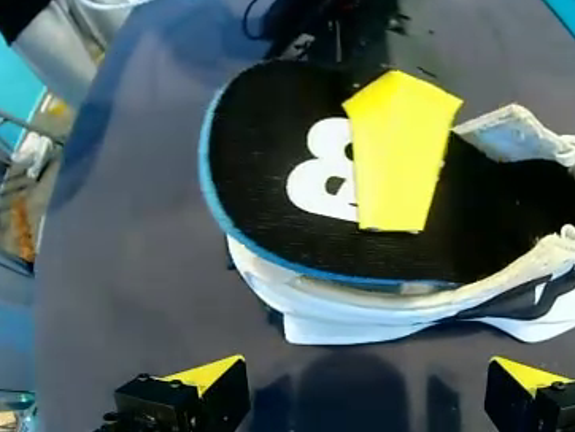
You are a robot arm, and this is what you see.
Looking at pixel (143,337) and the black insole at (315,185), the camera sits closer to the black insole at (315,185).
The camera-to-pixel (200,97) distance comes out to 30.3 cm.
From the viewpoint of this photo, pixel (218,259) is 23.1 cm away.
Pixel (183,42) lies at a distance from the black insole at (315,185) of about 37.1 cm.
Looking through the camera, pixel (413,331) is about 18.0 cm away.
